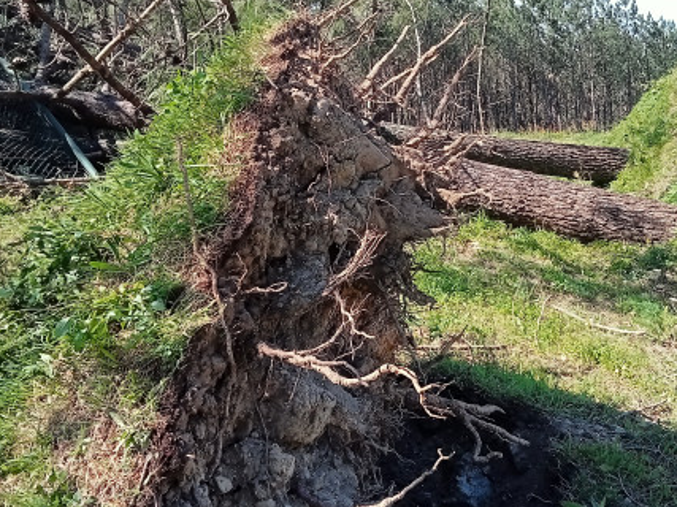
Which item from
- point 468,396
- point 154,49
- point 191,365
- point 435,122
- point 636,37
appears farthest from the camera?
point 636,37

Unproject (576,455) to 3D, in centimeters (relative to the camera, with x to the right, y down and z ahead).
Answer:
(116, 98, 451)

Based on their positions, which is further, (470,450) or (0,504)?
(470,450)

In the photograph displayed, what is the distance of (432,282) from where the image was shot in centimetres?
758

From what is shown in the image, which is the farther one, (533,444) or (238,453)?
(533,444)

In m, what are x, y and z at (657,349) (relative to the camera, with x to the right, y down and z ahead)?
(2.29, 0.69, 6.61)

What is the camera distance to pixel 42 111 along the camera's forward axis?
8737mm

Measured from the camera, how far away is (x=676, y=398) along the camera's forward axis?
18.3 feet

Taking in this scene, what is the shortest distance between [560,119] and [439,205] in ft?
86.9

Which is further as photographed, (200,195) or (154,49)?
(154,49)

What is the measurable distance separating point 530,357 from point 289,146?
3.18 meters

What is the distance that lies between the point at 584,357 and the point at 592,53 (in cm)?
2489

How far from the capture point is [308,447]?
139 inches

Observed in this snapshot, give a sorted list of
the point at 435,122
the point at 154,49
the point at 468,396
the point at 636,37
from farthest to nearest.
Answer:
1. the point at 636,37
2. the point at 154,49
3. the point at 468,396
4. the point at 435,122

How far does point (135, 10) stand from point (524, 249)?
499 centimetres

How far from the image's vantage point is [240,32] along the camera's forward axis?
3925 millimetres

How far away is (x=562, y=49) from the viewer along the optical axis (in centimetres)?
2858

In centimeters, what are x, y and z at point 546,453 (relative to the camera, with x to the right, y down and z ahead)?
(100, 97, 449)

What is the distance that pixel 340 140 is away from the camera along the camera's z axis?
3606 mm

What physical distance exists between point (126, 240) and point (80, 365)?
50cm

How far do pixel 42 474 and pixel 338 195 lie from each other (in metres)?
1.44

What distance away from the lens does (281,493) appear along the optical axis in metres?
3.28

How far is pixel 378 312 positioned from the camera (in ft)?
12.8
